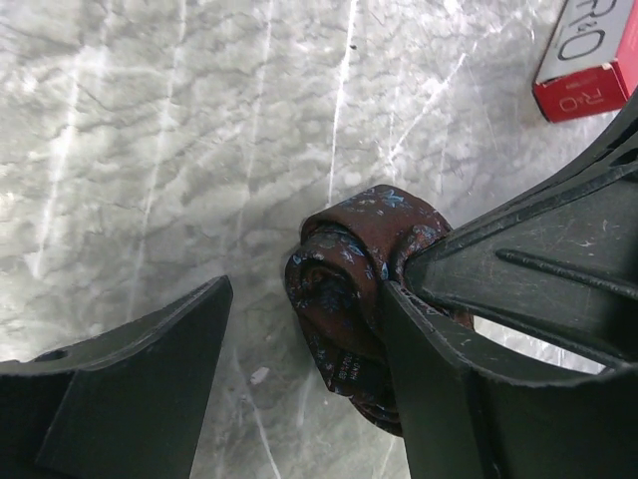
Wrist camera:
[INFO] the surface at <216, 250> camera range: 15.2 centimetres.
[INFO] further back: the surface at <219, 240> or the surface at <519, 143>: The surface at <519, 143>.
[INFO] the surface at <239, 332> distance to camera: 15.8 centimetres.
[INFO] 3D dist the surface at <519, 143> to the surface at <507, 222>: 16.4 centimetres.
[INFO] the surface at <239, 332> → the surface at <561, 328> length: 11.8 centimetres.
